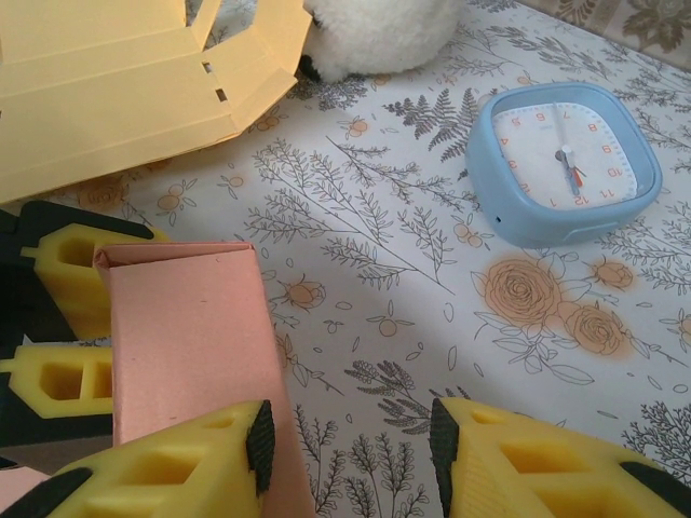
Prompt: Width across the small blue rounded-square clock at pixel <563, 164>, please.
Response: 3.9 in

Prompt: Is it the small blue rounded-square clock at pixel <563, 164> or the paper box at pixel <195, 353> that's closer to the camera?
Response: The paper box

